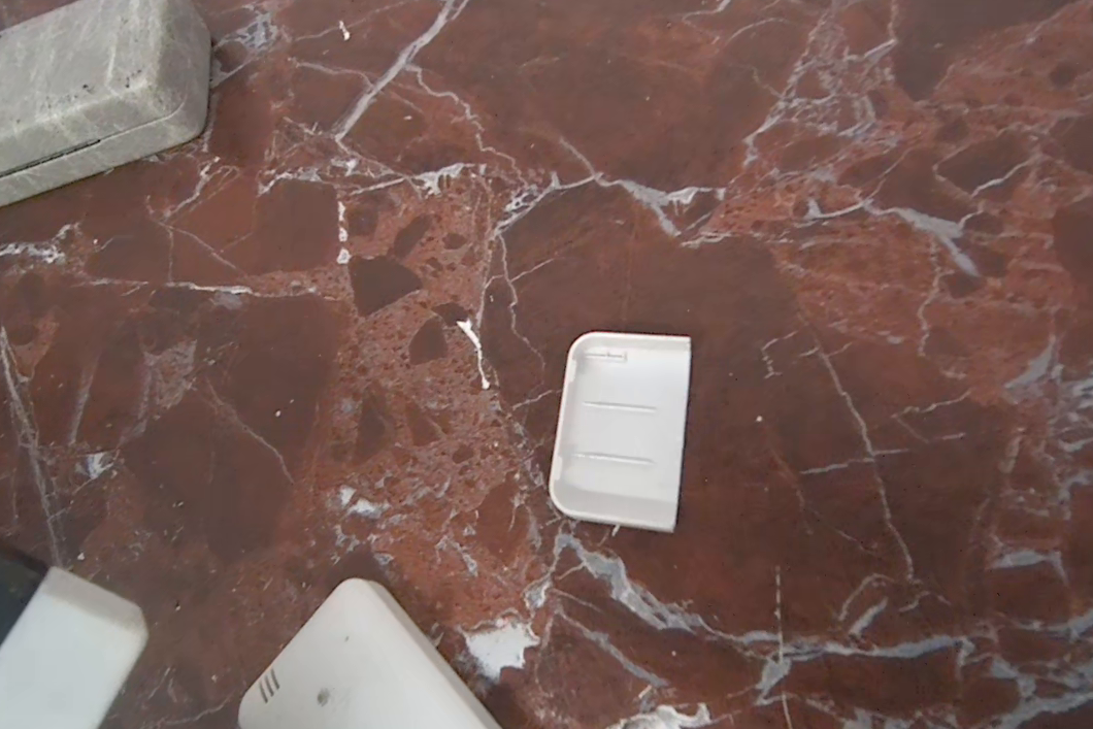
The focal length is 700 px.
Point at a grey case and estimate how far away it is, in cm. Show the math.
Pixel: (71, 95)
Opposite edges: (5, 30), (61, 185)
Size in the image = √((61 - 5)² + (185 - 30)²) = 165 px
Real size ≈ 7.2 cm
Depth = focal length × real size / size in the image = 700 × 7.2 / 165 = 30.5 cm
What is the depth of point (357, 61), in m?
0.308
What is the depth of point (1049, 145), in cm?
21.5
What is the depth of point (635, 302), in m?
0.233
